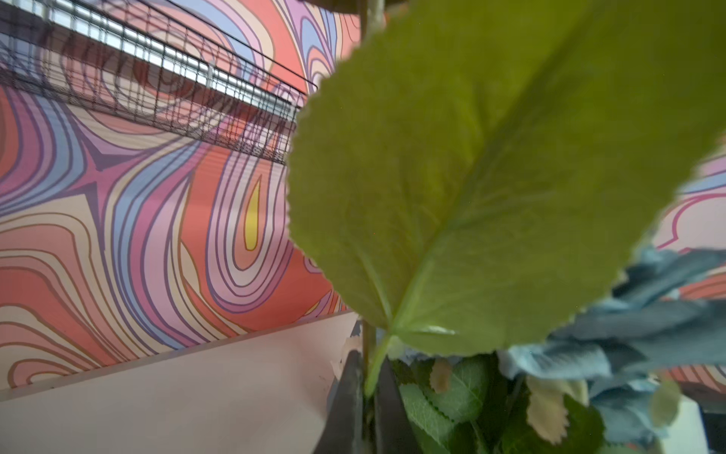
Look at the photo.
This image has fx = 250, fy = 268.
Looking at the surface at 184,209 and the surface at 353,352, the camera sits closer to the surface at 353,352.
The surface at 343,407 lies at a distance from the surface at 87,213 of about 48.9 cm.
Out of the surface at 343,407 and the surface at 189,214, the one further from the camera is the surface at 189,214.
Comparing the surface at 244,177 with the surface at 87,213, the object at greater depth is the surface at 244,177.
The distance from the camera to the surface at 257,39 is 43.6 cm.
